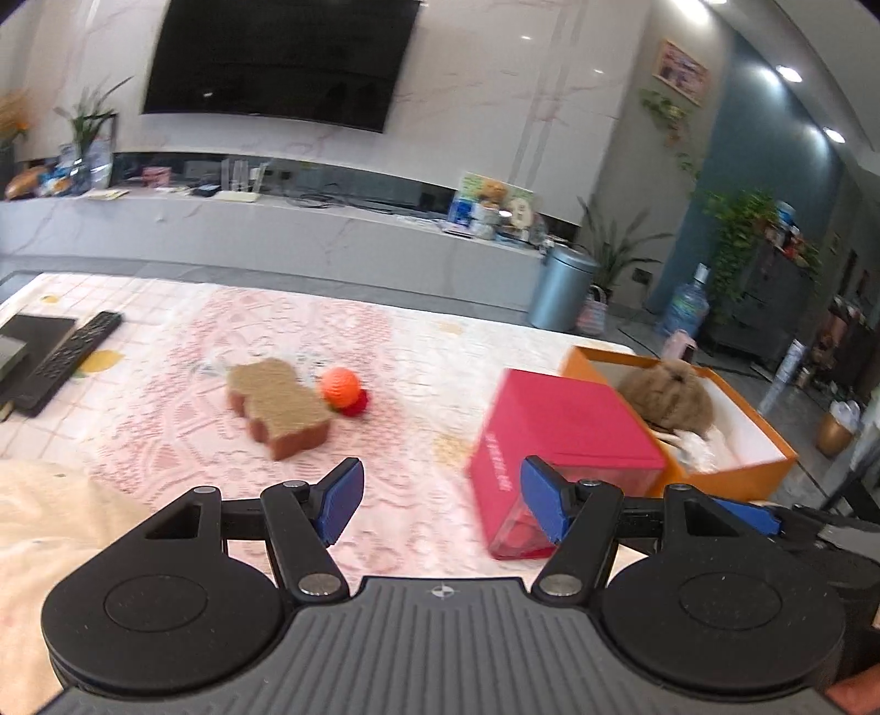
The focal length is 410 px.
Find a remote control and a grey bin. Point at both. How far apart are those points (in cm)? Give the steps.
Remote control: at (96, 326), depth ≈ 39.5 cm
Grey bin: at (566, 276), depth ≈ 176.4 cm
Offset in the image plane ≈ 108.0 cm
Depth offset = 176.4 - 39.5 = 136.9 cm
Straight-line distance = √(offset in the image plane² + depth offset²) = √(108.0² + 136.9²) = 174.4 cm
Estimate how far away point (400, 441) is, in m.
0.405
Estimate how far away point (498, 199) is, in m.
1.873
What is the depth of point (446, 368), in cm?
54.9
